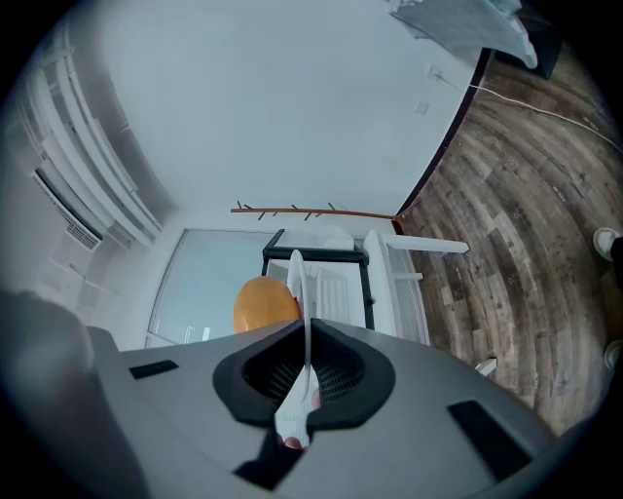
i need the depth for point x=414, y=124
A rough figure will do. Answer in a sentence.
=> That's 27 inches.
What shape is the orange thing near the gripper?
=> Rounded, like an egg
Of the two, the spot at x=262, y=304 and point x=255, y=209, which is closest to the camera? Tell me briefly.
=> The spot at x=262, y=304, I think.
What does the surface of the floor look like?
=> It has a wood-grain plank pattern in greyish brown.
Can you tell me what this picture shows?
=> A wide, fisheye view tipped on its side shows a grey and black gripper near a rounded orange object, in a room with pale walls, white furniture and a wood-look floor.
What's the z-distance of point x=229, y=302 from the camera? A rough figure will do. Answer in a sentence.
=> Its depth is about 38 inches.
